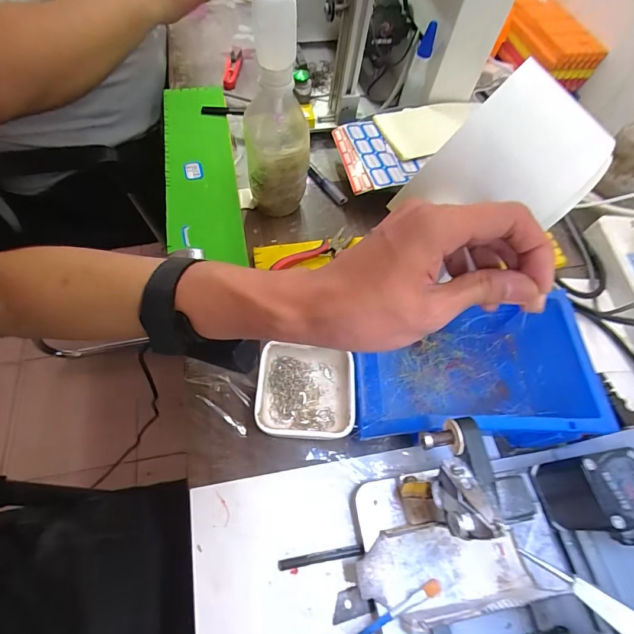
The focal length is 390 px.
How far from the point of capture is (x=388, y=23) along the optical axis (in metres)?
0.49

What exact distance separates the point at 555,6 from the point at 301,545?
0.79 meters

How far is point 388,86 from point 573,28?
296 mm

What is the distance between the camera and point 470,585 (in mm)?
292

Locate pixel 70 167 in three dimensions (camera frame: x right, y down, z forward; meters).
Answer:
(-0.363, -0.222, 0.548)

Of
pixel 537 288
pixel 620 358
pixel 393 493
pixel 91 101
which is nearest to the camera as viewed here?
pixel 537 288

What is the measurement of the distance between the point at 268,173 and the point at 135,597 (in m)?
0.42

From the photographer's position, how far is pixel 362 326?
0.20 meters

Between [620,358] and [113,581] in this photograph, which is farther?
[620,358]

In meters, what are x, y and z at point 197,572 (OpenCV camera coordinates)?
(-0.088, 0.186, 0.295)

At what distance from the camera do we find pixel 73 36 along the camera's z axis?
40.7 cm

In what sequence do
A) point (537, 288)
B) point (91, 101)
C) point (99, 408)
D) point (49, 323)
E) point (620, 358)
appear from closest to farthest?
point (537, 288) → point (49, 323) → point (620, 358) → point (91, 101) → point (99, 408)

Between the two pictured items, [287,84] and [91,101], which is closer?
[287,84]

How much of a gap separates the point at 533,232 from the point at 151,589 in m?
0.43

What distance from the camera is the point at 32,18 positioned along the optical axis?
15.11 inches

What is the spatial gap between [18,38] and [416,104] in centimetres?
45.7

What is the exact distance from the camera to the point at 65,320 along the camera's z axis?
0.27 metres

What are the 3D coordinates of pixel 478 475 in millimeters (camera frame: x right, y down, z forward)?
(86, 84, 218)

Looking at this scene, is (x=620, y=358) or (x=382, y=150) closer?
(x=620, y=358)

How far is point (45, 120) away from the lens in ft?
1.77

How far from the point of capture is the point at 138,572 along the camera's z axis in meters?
0.38

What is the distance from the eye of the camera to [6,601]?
33.1cm

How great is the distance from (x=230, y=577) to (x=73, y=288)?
235mm
